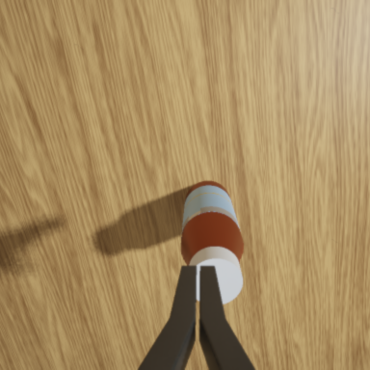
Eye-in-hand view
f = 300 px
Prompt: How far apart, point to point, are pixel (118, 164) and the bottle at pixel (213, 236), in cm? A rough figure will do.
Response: Just about 13 cm.

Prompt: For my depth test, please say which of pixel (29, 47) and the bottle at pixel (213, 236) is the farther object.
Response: Pixel (29, 47), it's more distant.

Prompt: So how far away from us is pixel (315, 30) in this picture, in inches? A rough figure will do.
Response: It's 9 in away.

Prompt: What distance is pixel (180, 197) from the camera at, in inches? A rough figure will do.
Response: Roughly 11 in from the viewpoint.

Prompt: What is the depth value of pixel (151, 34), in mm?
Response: Estimated at 240 mm.

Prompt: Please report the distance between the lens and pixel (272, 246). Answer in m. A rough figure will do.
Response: Depth: 0.29 m.

